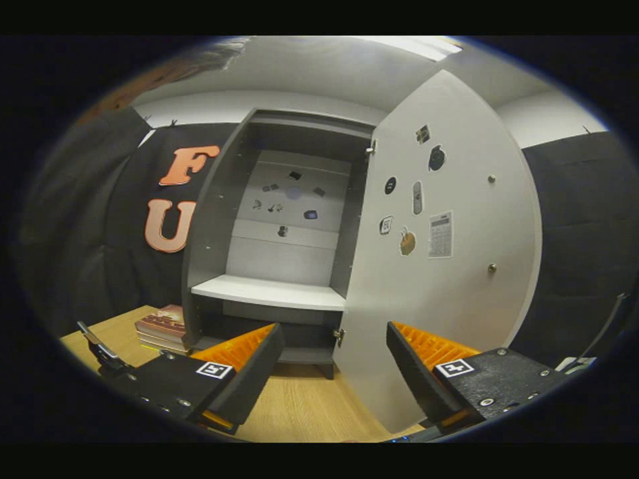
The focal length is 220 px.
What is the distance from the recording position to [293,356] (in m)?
0.554

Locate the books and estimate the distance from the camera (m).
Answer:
(162, 326), 0.542 m

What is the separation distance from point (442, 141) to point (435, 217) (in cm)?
12.2

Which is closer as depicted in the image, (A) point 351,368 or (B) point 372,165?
(A) point 351,368

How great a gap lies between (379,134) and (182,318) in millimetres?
988

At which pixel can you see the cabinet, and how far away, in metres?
[275, 293], 0.578 metres

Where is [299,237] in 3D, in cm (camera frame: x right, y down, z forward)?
(-7.1, -1.0, 76.2)

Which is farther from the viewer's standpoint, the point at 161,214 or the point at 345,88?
the point at 345,88

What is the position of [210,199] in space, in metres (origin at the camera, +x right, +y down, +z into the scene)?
(-0.275, -0.116, 0.476)

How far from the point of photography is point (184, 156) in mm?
928

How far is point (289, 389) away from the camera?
1.527 feet

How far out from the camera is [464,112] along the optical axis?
0.548 feet

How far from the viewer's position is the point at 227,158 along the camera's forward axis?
0.483m

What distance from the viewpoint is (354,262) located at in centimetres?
48.0

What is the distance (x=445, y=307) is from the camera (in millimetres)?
174

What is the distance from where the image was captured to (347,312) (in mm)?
461

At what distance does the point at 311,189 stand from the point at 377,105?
65.41 inches

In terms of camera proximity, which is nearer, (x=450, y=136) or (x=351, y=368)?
(x=450, y=136)

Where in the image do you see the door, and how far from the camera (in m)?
(452,279), 0.175 m
